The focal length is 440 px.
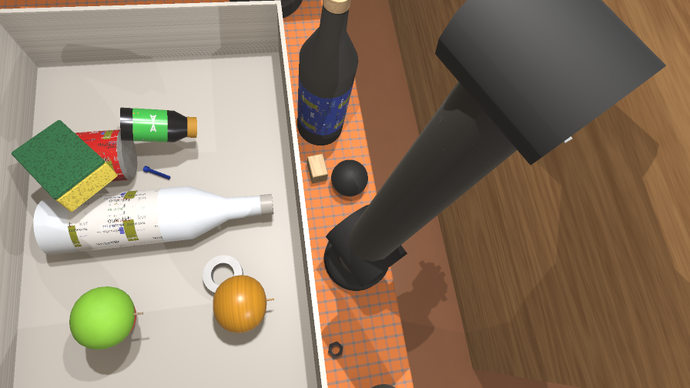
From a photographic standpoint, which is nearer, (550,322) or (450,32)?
(450,32)

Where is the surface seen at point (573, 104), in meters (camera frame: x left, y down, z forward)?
(-0.100, -0.039, 0.191)

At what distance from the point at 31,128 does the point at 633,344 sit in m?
0.965

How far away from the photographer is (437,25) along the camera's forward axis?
47.63 inches

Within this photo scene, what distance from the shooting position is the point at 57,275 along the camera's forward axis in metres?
0.609

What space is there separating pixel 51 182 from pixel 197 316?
0.828 feet

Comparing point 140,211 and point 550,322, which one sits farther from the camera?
point 550,322

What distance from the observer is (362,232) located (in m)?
0.482

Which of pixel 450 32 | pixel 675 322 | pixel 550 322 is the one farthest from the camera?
pixel 550 322

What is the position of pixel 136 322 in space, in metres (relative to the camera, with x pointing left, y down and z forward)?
(0.288, 0.177, 0.602)

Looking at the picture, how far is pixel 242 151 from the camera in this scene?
2.291ft

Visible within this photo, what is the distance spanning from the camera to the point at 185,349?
0.598 meters

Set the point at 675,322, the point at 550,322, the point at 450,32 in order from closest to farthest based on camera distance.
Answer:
the point at 450,32 → the point at 675,322 → the point at 550,322

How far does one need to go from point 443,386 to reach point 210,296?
85.4 centimetres

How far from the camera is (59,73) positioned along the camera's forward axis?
70.3 cm

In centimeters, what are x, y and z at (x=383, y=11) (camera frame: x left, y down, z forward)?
(-14.1, -67.1, 160.4)

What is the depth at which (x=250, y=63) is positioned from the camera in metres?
0.750

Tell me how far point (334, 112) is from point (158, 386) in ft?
1.450

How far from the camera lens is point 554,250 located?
809 millimetres

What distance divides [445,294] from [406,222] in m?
0.981

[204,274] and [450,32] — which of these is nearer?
[450,32]

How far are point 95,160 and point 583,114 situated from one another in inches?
20.92

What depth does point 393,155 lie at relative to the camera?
4.677 ft
